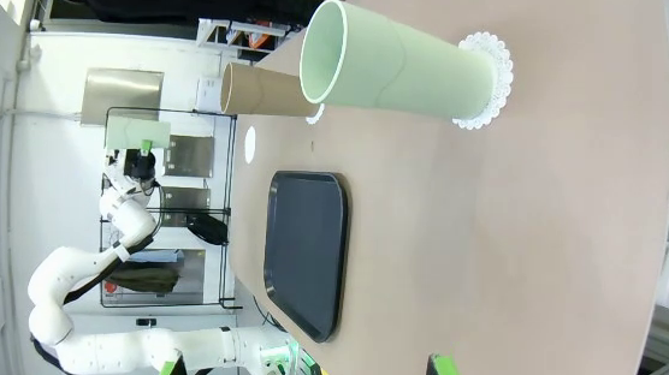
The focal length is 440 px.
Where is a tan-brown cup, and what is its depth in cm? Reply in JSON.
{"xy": [252, 90], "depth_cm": 64.7}
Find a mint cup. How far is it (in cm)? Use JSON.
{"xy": [363, 60], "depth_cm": 29.4}
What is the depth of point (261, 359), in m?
1.150
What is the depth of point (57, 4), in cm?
364.1
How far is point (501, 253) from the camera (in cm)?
35.3
